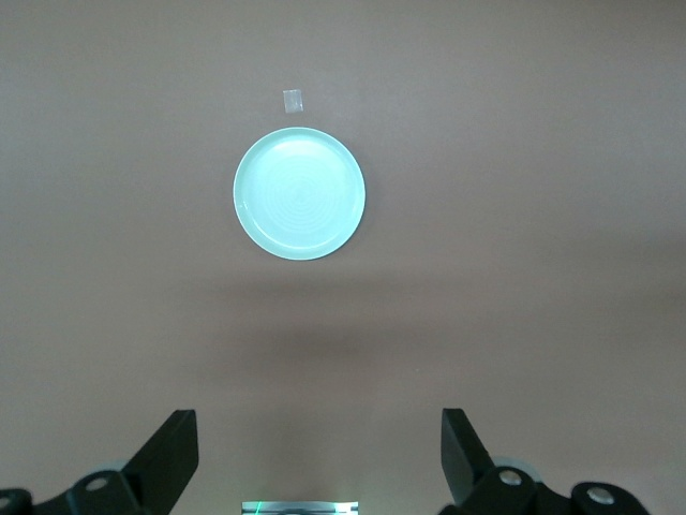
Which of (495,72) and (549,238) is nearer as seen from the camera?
(495,72)

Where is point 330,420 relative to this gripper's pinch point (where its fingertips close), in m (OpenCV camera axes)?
(-0.015, 0.194, 0.509)

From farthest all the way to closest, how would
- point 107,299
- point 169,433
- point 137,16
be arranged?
point 107,299 → point 137,16 → point 169,433

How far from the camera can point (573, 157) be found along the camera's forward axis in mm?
591

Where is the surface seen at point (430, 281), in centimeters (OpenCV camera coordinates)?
(12.7, 2.9, 62.7)

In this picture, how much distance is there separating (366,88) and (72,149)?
1.371 feet

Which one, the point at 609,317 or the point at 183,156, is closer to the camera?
the point at 183,156

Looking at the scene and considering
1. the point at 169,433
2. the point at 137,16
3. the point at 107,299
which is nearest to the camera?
the point at 169,433

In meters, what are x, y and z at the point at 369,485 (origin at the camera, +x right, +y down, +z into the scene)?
(0.039, 0.379, 0.701)

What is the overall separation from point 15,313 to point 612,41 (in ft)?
3.100

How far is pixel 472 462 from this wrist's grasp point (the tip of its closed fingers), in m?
0.068

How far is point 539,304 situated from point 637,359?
19.4cm

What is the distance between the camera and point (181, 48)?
551mm

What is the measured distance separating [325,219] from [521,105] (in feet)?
1.039

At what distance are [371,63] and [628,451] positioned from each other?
74.9cm

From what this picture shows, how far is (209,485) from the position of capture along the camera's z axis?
69.6 centimetres

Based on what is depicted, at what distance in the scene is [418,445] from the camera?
2.251 ft

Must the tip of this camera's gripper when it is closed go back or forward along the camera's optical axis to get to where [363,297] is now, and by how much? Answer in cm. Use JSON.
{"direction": "forward", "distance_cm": 46.6}

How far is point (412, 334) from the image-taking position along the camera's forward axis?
25.36 inches

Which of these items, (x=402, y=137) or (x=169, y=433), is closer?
(x=169, y=433)

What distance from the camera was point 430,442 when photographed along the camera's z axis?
68.5cm

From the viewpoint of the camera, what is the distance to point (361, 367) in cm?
65.5

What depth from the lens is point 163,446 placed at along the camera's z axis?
0.405 ft

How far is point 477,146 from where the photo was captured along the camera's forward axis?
0.585 metres

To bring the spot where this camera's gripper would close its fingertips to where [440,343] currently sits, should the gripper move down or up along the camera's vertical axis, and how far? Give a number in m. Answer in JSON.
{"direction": "down", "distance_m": 0.065}

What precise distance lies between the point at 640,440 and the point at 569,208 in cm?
42.2

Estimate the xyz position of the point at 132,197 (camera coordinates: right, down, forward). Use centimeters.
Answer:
(-30.7, -9.2, 59.2)
